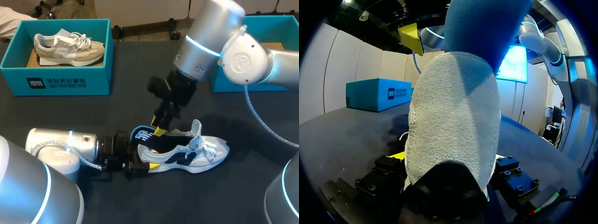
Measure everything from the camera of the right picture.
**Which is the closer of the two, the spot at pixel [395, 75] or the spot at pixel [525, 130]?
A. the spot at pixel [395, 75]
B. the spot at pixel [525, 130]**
B

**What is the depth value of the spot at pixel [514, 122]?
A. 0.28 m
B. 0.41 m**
B

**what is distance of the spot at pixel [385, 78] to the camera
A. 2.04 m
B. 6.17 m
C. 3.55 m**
A

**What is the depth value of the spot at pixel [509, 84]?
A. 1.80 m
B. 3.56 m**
A

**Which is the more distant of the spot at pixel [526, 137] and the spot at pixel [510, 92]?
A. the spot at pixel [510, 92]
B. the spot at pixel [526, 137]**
A

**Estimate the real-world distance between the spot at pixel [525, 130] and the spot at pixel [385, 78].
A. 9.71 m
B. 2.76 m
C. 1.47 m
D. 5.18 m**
B

